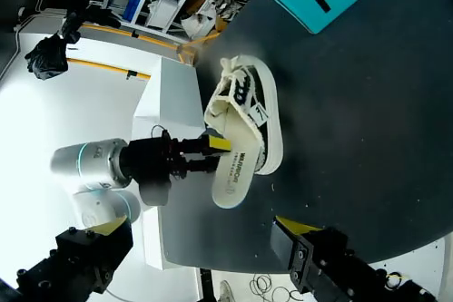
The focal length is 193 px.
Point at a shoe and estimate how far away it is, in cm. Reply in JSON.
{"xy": [249, 105], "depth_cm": 30.2}
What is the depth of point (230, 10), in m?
1.42
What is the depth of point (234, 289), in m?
1.33
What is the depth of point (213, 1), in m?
1.57
